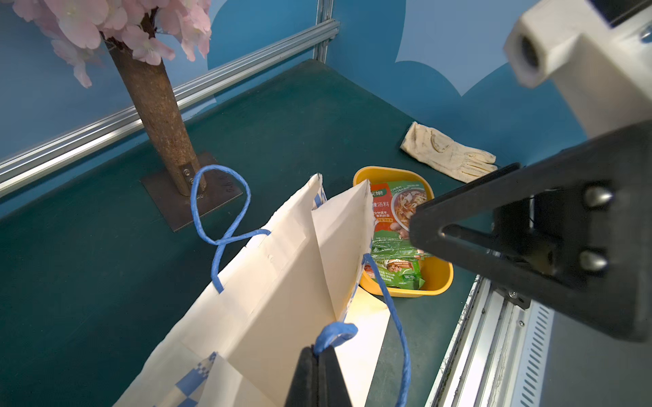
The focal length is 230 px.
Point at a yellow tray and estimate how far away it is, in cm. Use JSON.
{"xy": [433, 284], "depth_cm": 37.6}
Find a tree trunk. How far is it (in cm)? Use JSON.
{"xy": [146, 79], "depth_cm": 26.6}
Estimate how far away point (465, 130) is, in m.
0.636
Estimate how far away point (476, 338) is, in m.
0.375
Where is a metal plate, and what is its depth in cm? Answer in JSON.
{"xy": [222, 191], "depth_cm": 44.8}
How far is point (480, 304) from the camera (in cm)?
40.4
